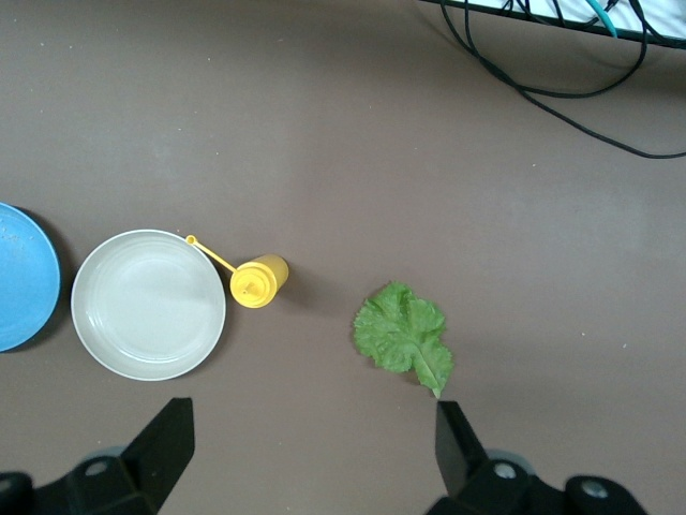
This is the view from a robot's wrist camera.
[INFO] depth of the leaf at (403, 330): 56.6 cm
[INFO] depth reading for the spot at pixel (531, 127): 56.7 cm
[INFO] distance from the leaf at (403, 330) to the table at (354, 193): 19.8 cm
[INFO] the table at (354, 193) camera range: 56.3 cm
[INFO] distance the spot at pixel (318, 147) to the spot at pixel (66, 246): 36.3 cm
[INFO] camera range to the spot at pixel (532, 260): 57.9 cm
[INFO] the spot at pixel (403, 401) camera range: 58.5 cm
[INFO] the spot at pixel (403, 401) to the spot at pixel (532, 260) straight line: 26.9 cm
